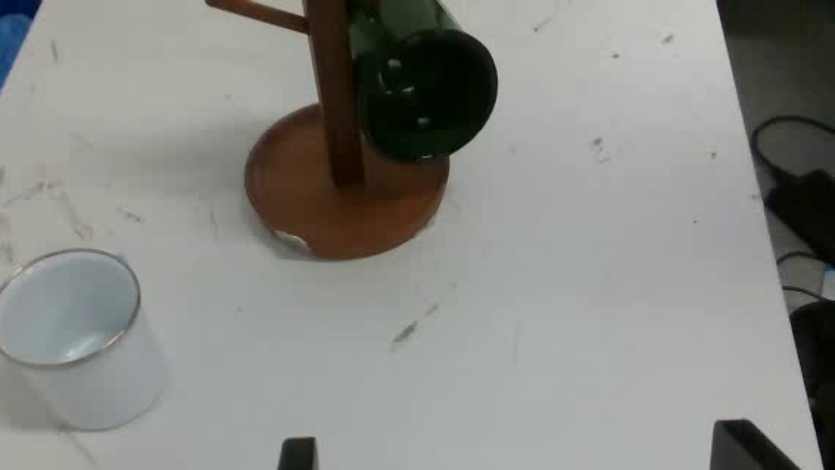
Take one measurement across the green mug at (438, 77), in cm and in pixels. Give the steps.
Actual size ≈ 8.5 cm
Edge pixels: (356, 85), (497, 73)
Size in the image = √((497 - 356)² + (85 - 73)²) = 142 px
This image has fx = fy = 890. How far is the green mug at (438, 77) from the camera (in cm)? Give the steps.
Depth = focal length · actual size / size in the image = 890 · 8.5 / 142 = 53.3 cm
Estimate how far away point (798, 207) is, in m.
1.256
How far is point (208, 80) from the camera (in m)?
0.724
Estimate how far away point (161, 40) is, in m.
0.759
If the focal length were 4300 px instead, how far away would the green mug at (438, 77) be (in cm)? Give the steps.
Depth = focal length · actual size / size in the image = 4300 · 8.5 / 142 = 257.4 cm
